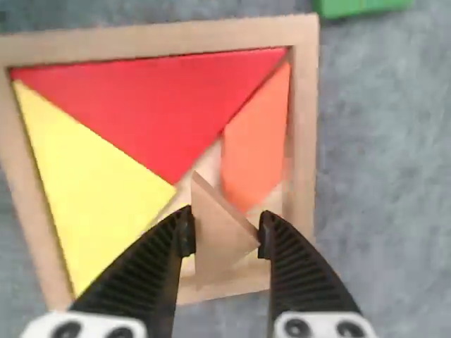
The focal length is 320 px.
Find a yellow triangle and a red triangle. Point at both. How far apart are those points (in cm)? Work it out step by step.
Yellow triangle: at (103, 197), depth ≈ 13.5 cm
Red triangle: at (162, 109), depth ≈ 12.9 cm
Gap across the image ≈ 4.4 cm
Depth gap = 13.5 - 12.9 = 0.6 cm
Total distance = √(gap across the image² + depth gap²) = √(4.4² + 0.6²) = 4.4 cm
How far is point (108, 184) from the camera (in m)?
0.133
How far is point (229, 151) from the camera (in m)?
0.141
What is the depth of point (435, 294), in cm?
21.3
